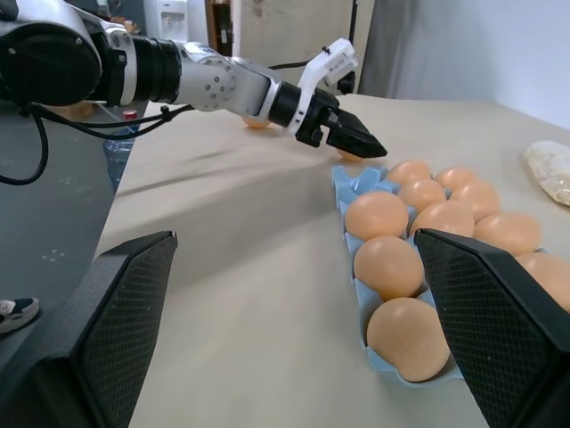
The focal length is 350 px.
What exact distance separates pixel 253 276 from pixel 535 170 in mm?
409

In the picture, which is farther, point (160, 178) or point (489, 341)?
point (160, 178)

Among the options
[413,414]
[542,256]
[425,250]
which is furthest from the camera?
[542,256]

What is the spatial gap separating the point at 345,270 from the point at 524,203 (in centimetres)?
26.0

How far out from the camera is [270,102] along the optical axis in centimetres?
38.9

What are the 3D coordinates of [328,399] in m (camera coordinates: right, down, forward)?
(0.025, 0.097, 0.181)

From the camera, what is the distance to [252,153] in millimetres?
462

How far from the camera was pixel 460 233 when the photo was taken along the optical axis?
0.855ft

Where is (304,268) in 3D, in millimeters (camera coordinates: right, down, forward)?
(18, 43, 273)

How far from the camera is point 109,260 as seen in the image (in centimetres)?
7.6

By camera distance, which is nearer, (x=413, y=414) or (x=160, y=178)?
(x=413, y=414)

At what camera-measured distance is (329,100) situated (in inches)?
16.30

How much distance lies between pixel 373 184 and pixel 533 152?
30.8cm

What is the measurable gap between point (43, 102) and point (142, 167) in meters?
0.160

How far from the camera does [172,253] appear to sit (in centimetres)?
10.2

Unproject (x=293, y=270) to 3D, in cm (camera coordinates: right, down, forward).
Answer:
(1.0, 4.4, 27.0)

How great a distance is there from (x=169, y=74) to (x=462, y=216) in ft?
0.908

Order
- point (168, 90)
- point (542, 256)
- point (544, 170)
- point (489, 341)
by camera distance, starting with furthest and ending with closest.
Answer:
point (544, 170), point (168, 90), point (542, 256), point (489, 341)

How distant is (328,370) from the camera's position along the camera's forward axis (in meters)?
0.196

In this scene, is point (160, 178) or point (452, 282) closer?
point (452, 282)

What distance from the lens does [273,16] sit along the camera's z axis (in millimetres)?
1062

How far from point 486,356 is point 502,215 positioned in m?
0.250

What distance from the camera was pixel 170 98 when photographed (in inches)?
13.31
